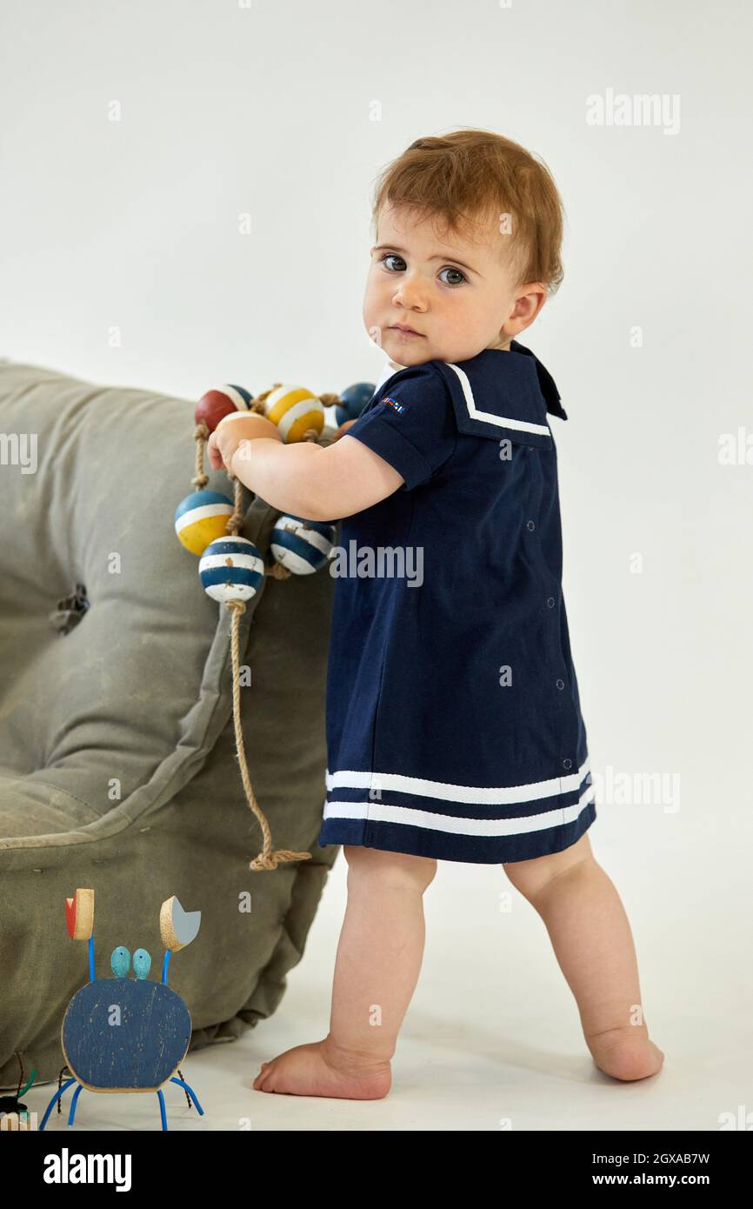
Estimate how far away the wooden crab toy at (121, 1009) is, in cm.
126.1
